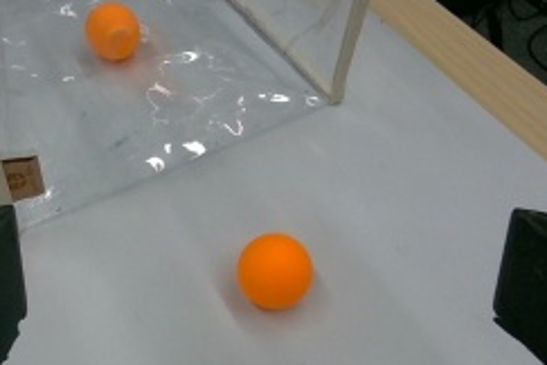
**Would the orange ball at [275, 266] go between two walls 7.4 cm apart? True or false?**
True.

**What distance is the orange ball at [275, 266] from the camera at?**
24.7 cm.

